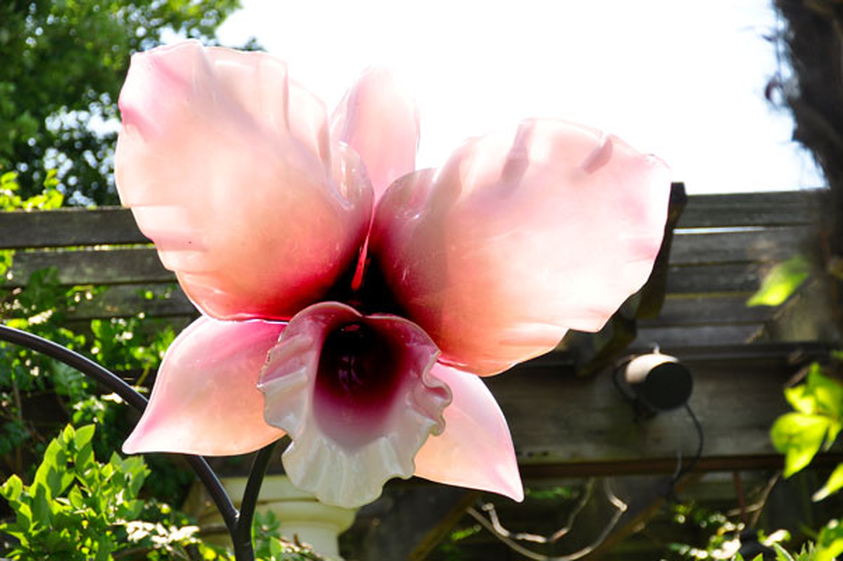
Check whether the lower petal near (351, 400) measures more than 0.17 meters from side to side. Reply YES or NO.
YES

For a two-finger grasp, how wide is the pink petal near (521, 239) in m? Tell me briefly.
About 0.27 meters.

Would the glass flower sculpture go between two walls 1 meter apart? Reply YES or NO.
YES

